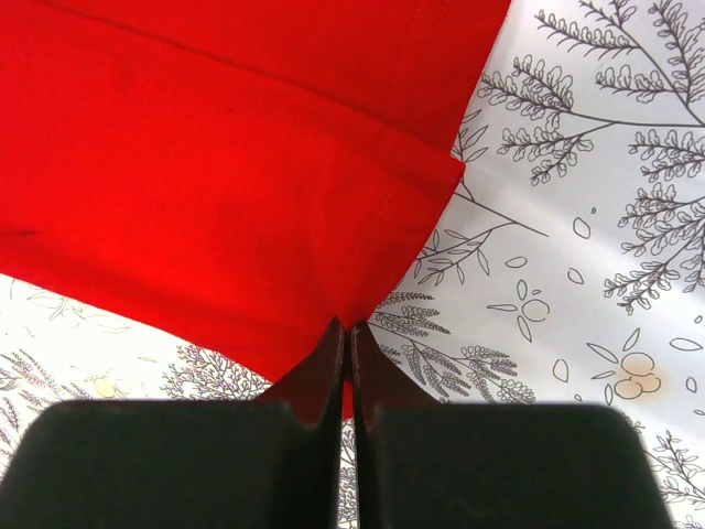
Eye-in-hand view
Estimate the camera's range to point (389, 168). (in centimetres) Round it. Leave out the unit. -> 13
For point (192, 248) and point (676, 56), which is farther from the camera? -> point (192, 248)
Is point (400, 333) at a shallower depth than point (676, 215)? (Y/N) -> N
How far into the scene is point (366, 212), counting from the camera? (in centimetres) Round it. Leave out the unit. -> 13
